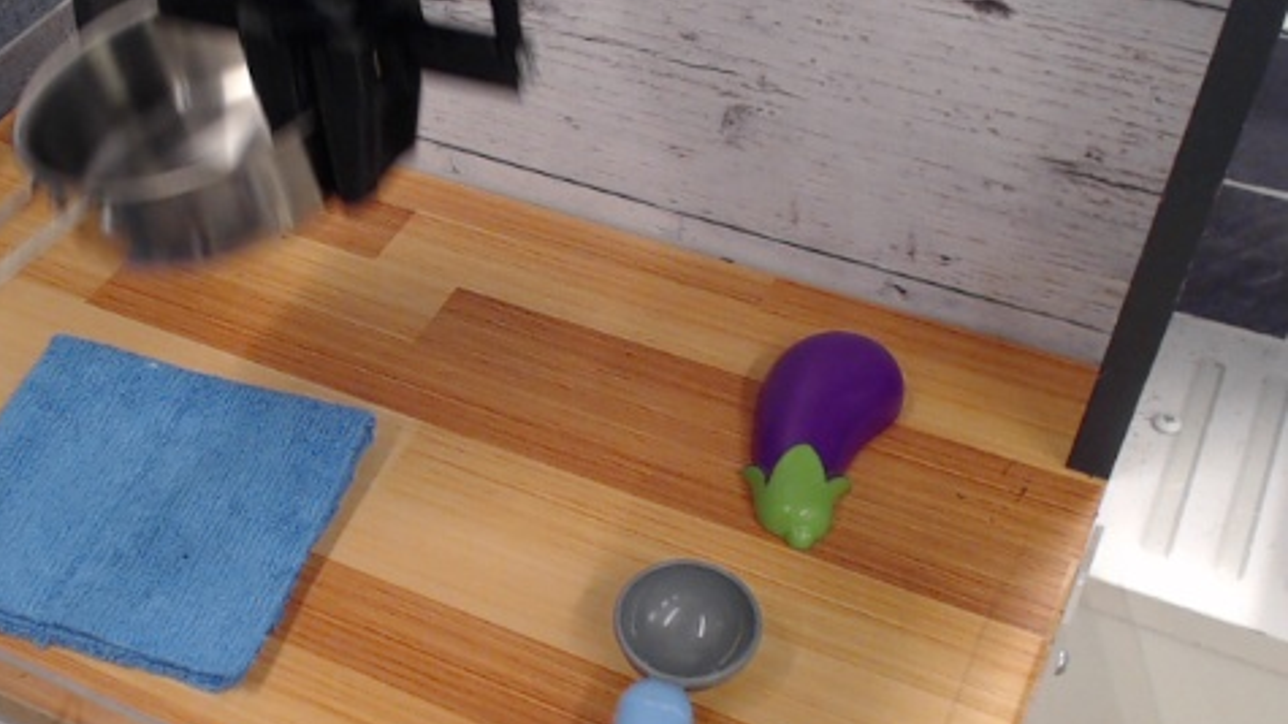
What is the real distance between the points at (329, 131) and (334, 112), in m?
0.028
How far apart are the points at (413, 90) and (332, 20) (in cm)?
3.2
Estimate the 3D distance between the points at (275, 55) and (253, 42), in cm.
0.6
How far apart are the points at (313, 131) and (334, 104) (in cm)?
2.4
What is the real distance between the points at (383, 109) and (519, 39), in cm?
3.7
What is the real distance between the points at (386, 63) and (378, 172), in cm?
3.2
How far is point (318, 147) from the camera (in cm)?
42.2
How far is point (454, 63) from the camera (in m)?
0.380
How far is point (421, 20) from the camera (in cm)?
38.6
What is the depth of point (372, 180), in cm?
40.9
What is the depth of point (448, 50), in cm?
37.8
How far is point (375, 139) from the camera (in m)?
0.398
